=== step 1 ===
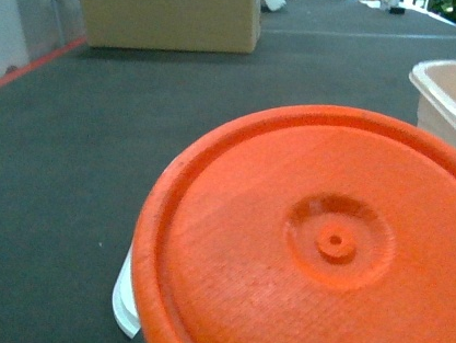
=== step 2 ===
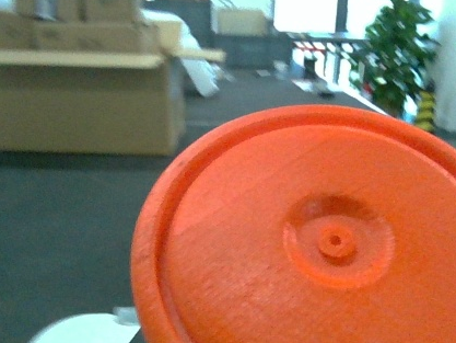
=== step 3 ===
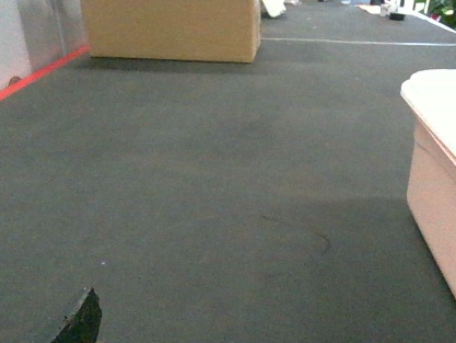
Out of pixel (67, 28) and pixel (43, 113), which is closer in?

Pixel (43, 113).

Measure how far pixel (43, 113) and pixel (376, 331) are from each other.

75.4 centimeters.

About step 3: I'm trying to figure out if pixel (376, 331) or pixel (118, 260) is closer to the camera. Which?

Pixel (376, 331).

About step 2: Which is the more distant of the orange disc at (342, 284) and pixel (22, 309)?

Pixel (22, 309).

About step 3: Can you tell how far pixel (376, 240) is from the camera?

48.4 centimeters.

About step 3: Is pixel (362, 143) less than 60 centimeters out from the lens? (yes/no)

No.

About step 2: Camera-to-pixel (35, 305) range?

57.0 centimeters.

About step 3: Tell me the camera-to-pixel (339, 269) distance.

44.0 centimeters.

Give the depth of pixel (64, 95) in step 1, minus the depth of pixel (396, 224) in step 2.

84.5 centimeters.

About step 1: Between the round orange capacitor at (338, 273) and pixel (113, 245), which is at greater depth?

Pixel (113, 245).

